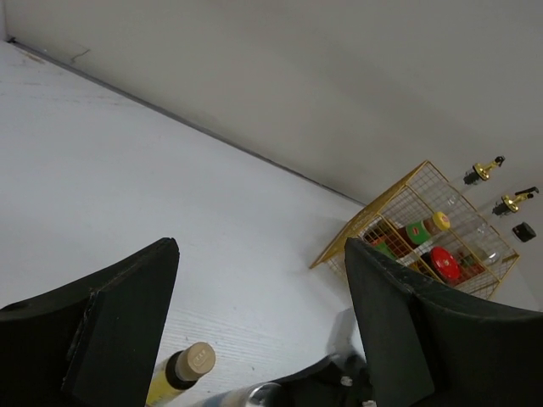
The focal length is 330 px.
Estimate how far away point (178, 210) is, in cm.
55.6
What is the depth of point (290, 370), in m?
0.505
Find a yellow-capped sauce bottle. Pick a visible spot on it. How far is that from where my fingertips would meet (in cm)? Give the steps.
Where the fingertips would meet: at (260, 244), depth ≈ 14.9 cm
Yellow-capped sauce bottle: at (178, 373), depth ≈ 30.3 cm
Forward = object depth − fingertip depth = 30.3 − 14.9 = 15.4 cm
Right of the fingertips ≈ -8.2 cm
Down from the fingertips ≈ 13.6 cm
Straight-line distance = √(forward² + right² + down²) = √(15.4² + (-8.2)² + 13.6²) = 22.1 cm
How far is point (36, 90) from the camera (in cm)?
54.0
